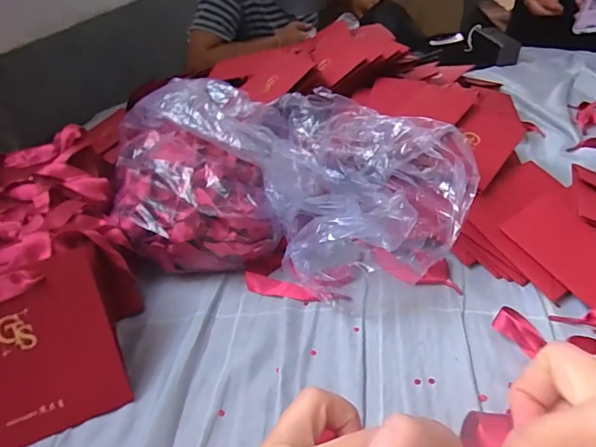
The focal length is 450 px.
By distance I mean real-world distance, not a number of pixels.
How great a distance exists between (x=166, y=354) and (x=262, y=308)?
10.1cm

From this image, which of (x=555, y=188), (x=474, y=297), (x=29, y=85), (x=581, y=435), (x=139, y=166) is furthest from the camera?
(x=29, y=85)

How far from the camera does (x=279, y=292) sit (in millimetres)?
474

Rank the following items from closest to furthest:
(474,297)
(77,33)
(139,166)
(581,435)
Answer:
(581,435)
(474,297)
(139,166)
(77,33)

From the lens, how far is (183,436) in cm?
35.1

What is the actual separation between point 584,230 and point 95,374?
47.3cm

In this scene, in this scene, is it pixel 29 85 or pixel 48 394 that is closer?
pixel 48 394

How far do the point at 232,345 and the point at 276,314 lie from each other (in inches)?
2.08

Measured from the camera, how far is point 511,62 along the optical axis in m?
1.002

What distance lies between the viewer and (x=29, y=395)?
370mm

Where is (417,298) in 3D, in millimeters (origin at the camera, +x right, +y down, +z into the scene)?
(120, 75, 441)

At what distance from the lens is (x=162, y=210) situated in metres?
0.477

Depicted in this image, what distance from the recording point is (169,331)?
44.8 centimetres

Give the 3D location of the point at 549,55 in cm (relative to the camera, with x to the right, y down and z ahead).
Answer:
(59.0, -39.3, 101.5)

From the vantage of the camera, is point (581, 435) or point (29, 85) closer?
point (581, 435)

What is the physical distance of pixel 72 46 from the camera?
1064 mm

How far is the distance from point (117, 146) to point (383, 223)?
39.0 centimetres

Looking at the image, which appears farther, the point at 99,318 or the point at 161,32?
the point at 161,32

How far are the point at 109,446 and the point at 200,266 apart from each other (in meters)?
0.191

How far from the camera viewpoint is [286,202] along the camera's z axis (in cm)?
47.5

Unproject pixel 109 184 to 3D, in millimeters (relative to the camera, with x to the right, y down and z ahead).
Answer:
(-231, -47, 563)

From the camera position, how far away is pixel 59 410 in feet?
1.230

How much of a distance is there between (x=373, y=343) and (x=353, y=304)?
0.050 m
